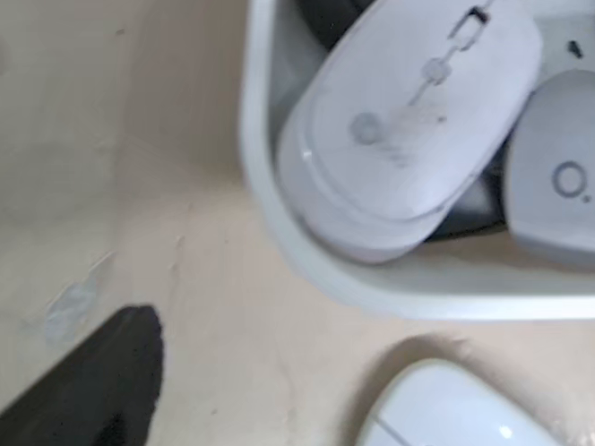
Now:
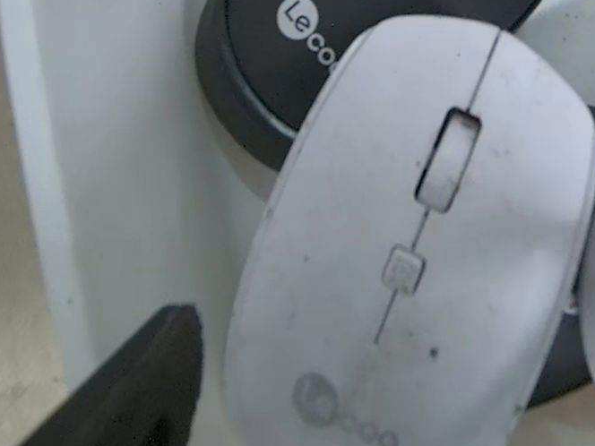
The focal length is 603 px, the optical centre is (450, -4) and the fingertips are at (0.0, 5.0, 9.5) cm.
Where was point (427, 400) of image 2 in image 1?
[430, 144]
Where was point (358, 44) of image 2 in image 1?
out of view
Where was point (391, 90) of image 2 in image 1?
out of view
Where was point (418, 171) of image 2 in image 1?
[452, 28]
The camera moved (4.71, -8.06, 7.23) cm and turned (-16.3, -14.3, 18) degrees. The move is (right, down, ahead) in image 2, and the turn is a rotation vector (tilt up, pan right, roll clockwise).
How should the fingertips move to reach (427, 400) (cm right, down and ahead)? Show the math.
Same point in image 1: (430, 144)
Lens distortion: small
Without the rotation = (430, 144) rotated by (16.3, 14.3, -18) degrees = (600, -52)
Disparity in y = -52 - 400 = -452 px
Pixels from centre = -52 - (-4) = -48 px
Depth = (focal length * move down - pixels from centre * move ahead) / disparity = (603 * (-8.06) - (-48) * 7.23) / (-452) = (-4860.18 - (-347.04)) / (-452) = -4513.14 / (-452) = 10.0 cm
Right of the camera: about -0.4 cm
Down from the camera: about 6.3 cm
Offset = (right, down, depth) - fingertips = (-0.4, 6.3, 10.0) - (0.0, 5.0, 9.5) = (-0.4, 1.3, 0.5) cm
Between the fingers? maybe
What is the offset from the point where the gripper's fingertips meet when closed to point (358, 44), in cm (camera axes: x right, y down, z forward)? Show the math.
Same point in image 1: out of view, so can't triangulate
Depth by eye: about 11.9 cm
Right of the camera = (x - centre x) * depth / focal length = (358 - 450) * 11.9 / 603 = -1.8 cm
Down from the camera = (y - centre y) * depth / focal length = (44 - (-4)) * 11.9 / 603 = 0.9 cm
Offset = (right, down, depth) - fingertips = (-1.8, 0.9, 11.9) - (0.0, 5.0, 9.5) = (-1.8, -4.1, 2.4) cm
Between the fingers? no
